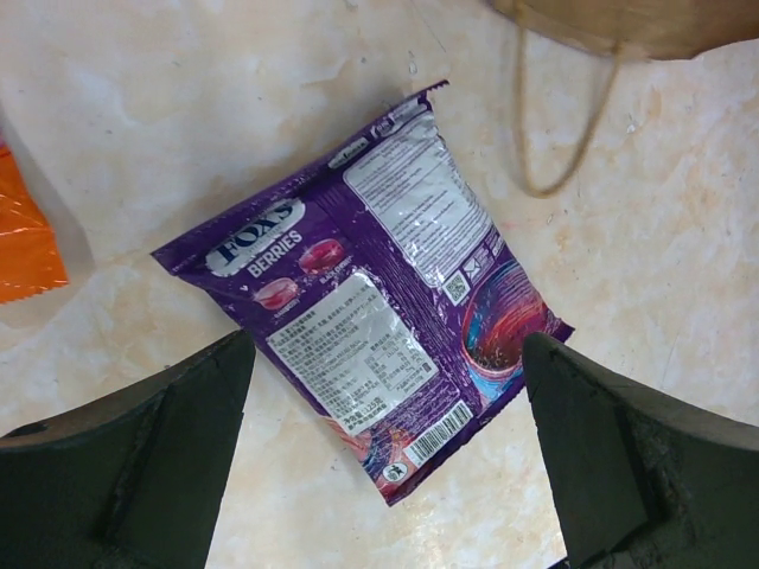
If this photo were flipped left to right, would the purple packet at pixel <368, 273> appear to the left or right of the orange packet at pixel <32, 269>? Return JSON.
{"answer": "left"}

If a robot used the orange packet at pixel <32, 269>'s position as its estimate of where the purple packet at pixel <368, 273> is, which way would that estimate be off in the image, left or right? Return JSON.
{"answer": "left"}

